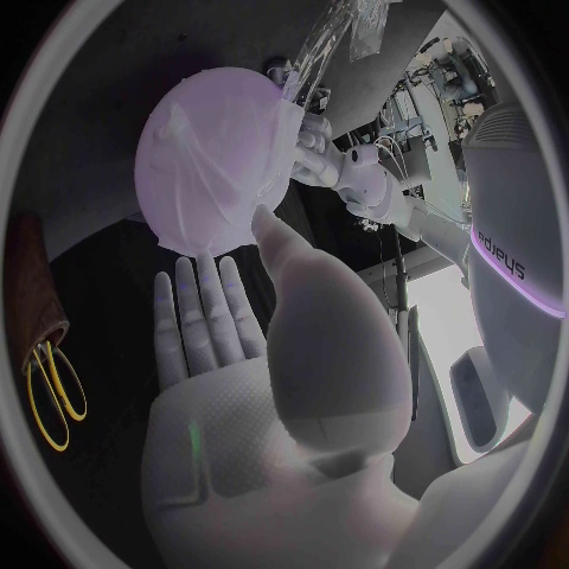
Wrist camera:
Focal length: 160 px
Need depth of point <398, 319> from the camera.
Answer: around 0.513 meters
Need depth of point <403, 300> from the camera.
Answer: around 0.517 meters
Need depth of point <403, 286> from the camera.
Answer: around 0.533 meters
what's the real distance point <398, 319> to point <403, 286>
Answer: around 0.112 meters
